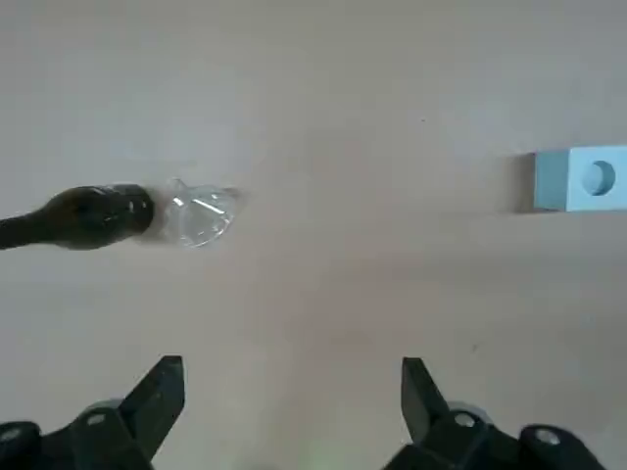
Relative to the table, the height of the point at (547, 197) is 35 mm.
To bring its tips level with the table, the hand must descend 477 mm.
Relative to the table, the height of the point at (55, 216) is 190 mm.
